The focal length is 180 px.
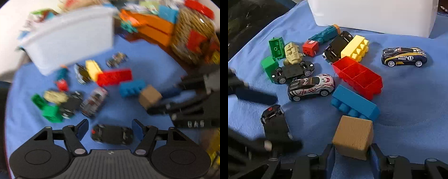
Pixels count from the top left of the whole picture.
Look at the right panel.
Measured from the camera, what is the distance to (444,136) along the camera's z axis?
0.508ft

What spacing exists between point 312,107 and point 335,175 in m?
0.09

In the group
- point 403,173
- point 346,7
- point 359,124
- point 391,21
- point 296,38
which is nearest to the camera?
point 403,173

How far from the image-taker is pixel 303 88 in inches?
8.94

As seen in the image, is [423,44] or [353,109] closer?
[353,109]

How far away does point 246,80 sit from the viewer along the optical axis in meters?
0.30

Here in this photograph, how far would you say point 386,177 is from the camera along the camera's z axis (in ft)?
0.28

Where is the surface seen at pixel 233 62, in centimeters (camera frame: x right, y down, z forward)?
(-25.4, -7.1, 37.1)

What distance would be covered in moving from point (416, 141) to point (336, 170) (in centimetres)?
8.6

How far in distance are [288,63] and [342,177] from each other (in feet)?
0.66

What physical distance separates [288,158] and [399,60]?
18.8 cm

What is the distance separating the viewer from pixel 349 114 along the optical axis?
0.600 feet

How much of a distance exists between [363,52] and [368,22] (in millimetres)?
77

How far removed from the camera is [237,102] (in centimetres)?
26.6

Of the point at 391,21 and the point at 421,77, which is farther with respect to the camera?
the point at 391,21

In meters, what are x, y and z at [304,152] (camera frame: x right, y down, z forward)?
(-0.038, 0.068, 0.181)

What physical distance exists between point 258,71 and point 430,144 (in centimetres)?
30.1

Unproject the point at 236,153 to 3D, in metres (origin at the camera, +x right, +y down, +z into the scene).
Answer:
(-0.078, 0.046, 0.112)

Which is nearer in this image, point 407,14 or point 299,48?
point 407,14

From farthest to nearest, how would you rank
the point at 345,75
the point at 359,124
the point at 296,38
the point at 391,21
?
the point at 296,38
the point at 391,21
the point at 345,75
the point at 359,124

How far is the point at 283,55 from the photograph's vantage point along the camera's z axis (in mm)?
317

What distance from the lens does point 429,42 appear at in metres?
0.25

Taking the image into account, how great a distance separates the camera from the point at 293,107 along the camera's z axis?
8.98 inches
